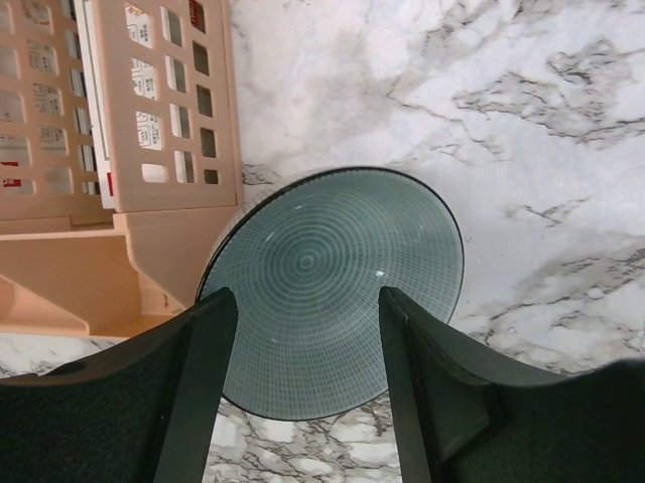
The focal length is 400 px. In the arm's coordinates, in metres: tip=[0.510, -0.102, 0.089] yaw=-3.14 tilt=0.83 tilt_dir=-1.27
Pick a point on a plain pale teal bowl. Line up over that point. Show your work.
Plain pale teal bowl: pixel (307, 259)
Where the gripper would land: (338, 277)
Gap right in the image ≈ -0.013 m
Gap up in the image ≈ 0.010 m
Image right, in the arm's axes = (cos(yaw), sin(yaw)) = (cos(-3.14), sin(-3.14)) = (-1.000, -0.002)
Image up, in the arm's axes = (-sin(yaw), cos(yaw)) = (0.002, -1.000)
Move = gap right × image right + gap up × image up = -0.013 × (-1.000, -0.002) + 0.010 × (0.002, -1.000) = (0.013, -0.010) m
Target = tip + move = (0.510, -0.102) + (0.013, -0.010) = (0.523, -0.112) m
Length of the move = √(0.013² + (-0.010)²) = 0.016 m
Lined up before moving (within 0.02 m)? 0.016 < 0.02, so yes
